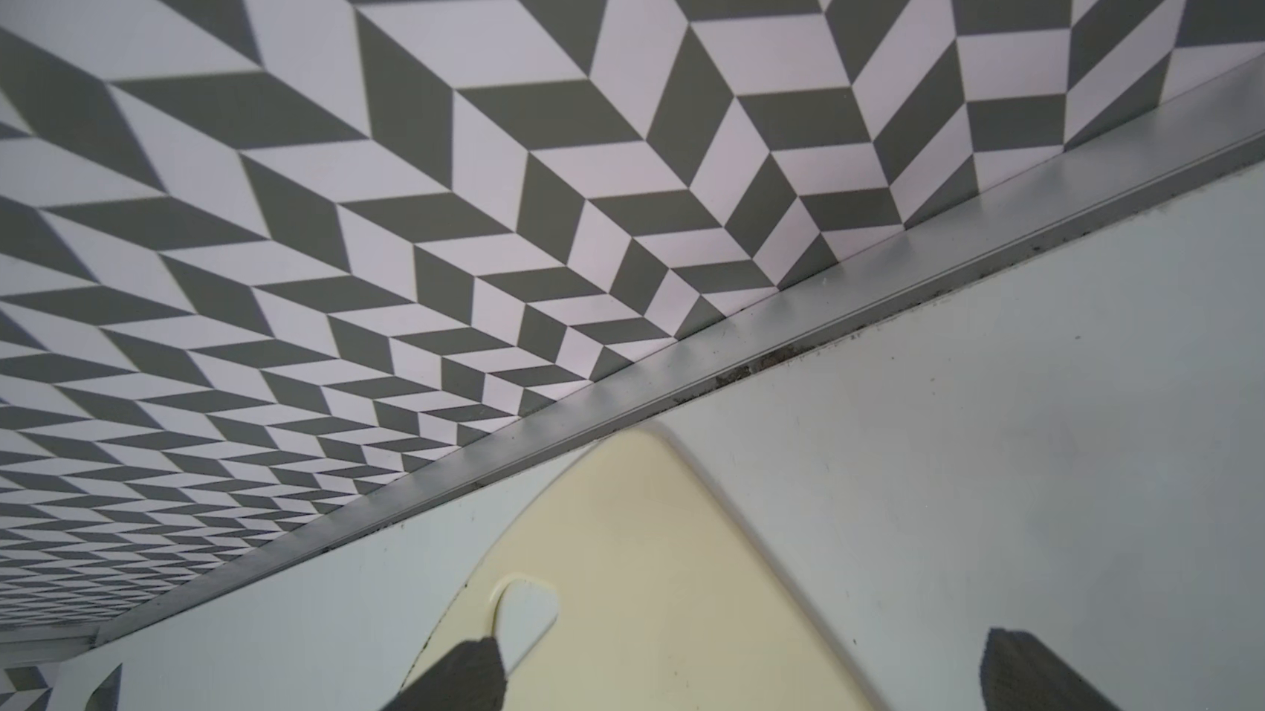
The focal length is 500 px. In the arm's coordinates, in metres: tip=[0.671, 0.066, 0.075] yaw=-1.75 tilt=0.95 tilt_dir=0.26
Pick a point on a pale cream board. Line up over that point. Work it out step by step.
Pale cream board: at (680, 689)
Spot straight below the gripper: (826, 618)
Gap right in the picture ≈ -0.053 m
Gap up in the picture ≈ -0.024 m
Picture right, in the arm's axes = (cos(yaw), sin(yaw)) = (cos(-1.75), sin(-1.75)) = (-0.178, -0.984)
Picture up, in the arm's axes = (-sin(yaw), cos(yaw)) = (0.984, -0.178)
Move = gap right × picture right + gap up × picture up = -0.053 × (-0.178, -0.984) + (-0.024) × (0.984, -0.178) = (-0.014, 0.056) m
New position = tip + move = (0.671, 0.066) + (-0.014, 0.056) = (0.657, 0.122) m
Distance to move = √((-0.014)² + 0.056²) = 0.058 m
Lined up already (within 0.02 m)? 0.058 ≥ 0.02, so no
